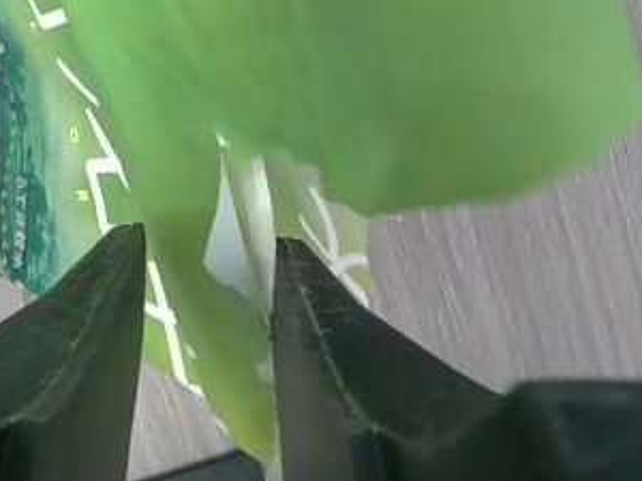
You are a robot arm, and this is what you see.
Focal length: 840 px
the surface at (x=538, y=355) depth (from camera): 417 mm
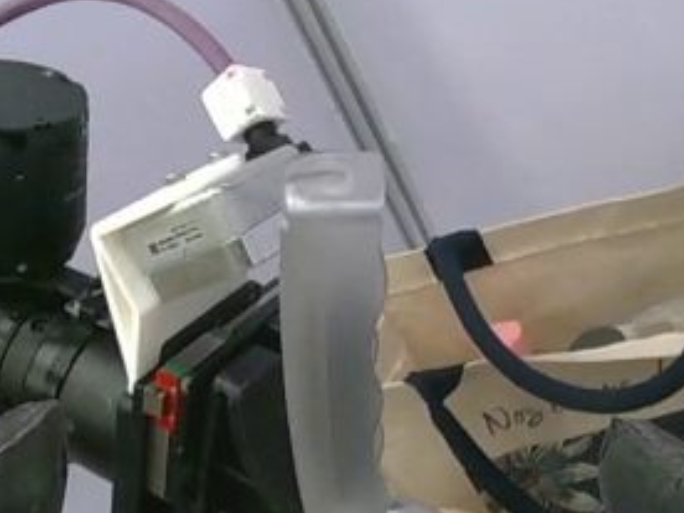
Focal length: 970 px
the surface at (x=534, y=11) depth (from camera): 778 mm
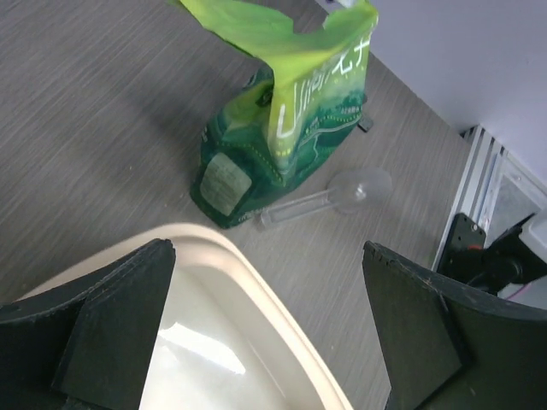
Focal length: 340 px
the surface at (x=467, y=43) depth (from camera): 557 mm
